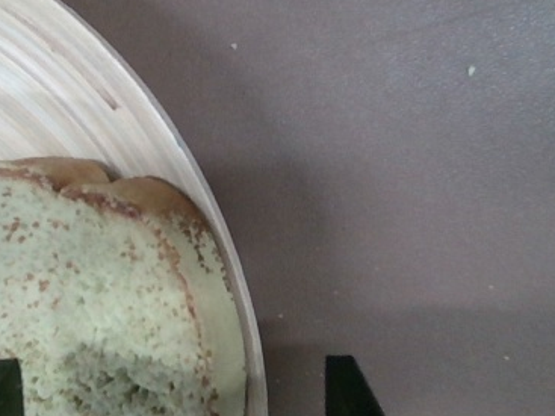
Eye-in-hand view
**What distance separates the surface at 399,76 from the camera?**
194mm.

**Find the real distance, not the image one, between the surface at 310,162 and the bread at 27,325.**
102mm.

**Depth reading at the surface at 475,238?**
199mm.

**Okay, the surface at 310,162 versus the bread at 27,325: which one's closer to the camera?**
The bread at 27,325.

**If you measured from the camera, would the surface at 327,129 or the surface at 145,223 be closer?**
The surface at 145,223.

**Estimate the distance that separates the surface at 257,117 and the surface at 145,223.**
69mm.

